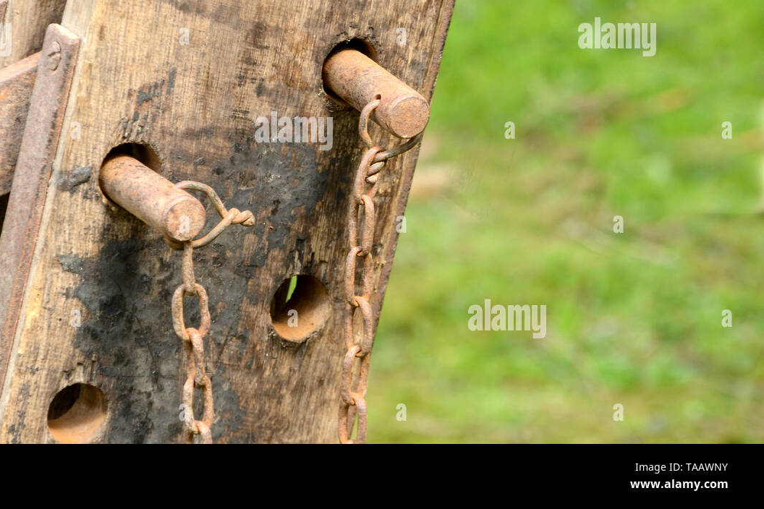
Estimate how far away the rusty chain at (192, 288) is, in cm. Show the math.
Opposite edges: (207, 184), (197, 443)
Physical span ~ 10.1 cm
Span in the image = sqrt((207 - 197)**2 + (443 - 184)**2) = 259 px
Focal length ~ 4690 px
Depth = focal length * physical span / span in the image = 4690 * 10.1 / 259 = 182.9 cm
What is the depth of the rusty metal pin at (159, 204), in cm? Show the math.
Opposite edges: (101, 166), (201, 230)
Physical span ~ 4.6 cm
Span in the image = sqrt((201 - 101)**2 + (230 - 166)**2) = 119 px
Depth = focal length * physical span / span in the image = 4690 * 4.6 / 119 = 181.3 cm
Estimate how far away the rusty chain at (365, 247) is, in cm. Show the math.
Opposite edges: (380, 97), (341, 443)
Physical span ~ 13.7 cm
Span in the image = sqrt((380 - 341)**2 + (443 - 97)**2) = 348 px
Depth = focal length * physical span / span in the image = 4690 * 13.7 / 348 = 184.6 cm
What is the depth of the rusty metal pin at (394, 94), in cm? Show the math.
Opposite edges: (327, 58), (424, 128)
Physical span ~ 4.7 cm
Span in the image = sqrt((424 - 327)**2 + (128 - 58)**2) = 120 px
Depth = focal length * physical span / span in the image = 4690 * 4.7 / 120 = 183.7 cm
